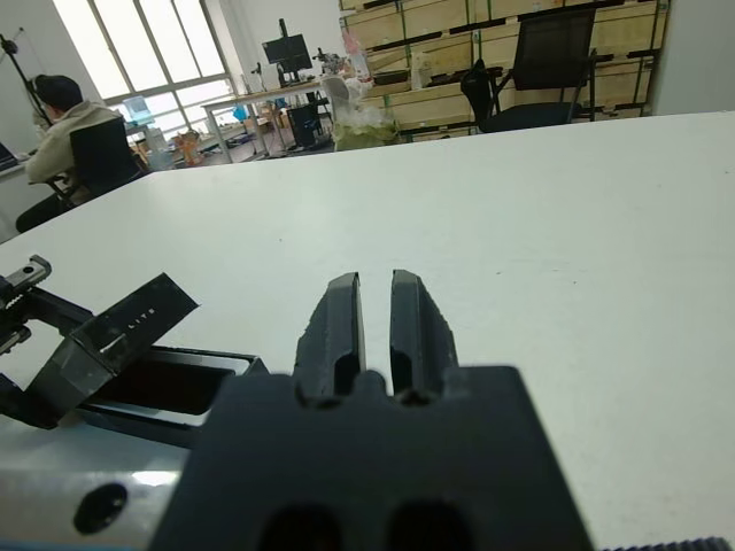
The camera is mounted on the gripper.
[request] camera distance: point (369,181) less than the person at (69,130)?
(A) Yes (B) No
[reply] A
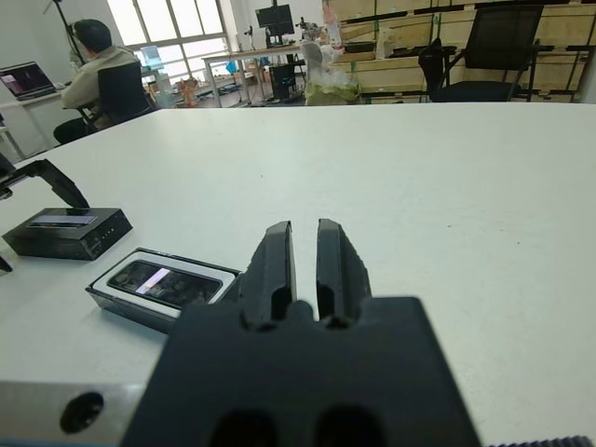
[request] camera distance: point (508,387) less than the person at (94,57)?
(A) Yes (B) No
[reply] A
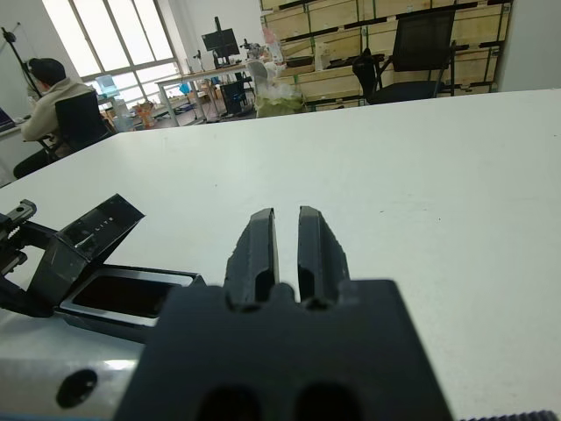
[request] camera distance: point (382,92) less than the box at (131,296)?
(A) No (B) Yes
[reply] A
